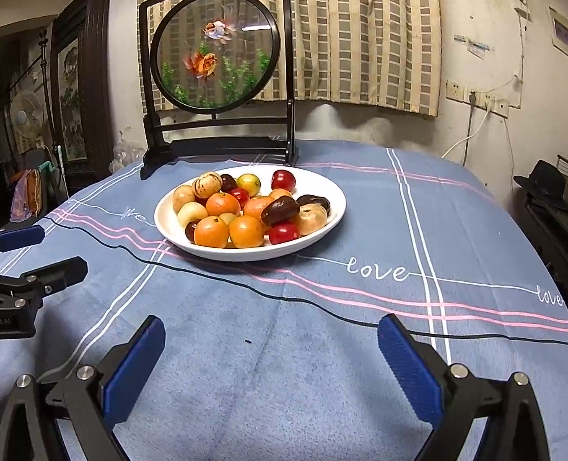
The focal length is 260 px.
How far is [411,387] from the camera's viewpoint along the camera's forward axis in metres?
0.070

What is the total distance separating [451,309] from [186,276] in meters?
0.271

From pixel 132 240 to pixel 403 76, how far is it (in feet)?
3.282

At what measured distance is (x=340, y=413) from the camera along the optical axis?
136mm

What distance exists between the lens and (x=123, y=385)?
5.9 centimetres

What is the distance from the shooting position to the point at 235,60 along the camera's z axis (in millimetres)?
444

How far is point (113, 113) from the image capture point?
1.317 metres

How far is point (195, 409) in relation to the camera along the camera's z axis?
14.0 centimetres

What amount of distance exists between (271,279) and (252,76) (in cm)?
42.7

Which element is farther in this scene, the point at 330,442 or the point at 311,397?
the point at 311,397

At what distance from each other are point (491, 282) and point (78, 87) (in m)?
1.981

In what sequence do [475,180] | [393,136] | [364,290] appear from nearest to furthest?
1. [364,290]
2. [475,180]
3. [393,136]

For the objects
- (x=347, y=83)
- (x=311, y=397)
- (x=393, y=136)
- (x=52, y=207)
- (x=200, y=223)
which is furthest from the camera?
(x=52, y=207)

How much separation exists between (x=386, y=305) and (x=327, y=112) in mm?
1034

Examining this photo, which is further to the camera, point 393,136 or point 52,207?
point 52,207

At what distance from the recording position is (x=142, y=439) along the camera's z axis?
0.112 m

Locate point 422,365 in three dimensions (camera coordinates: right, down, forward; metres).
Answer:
(0.046, 0.044, 0.067)

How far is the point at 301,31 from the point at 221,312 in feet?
3.514

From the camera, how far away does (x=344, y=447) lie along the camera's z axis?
114 millimetres

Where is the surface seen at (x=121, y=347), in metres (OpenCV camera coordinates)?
(-0.058, 0.041, 0.072)

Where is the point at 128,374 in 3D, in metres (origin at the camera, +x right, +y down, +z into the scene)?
(-0.051, 0.047, 0.064)

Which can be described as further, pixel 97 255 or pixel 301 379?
pixel 97 255

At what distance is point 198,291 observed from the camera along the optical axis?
242 millimetres
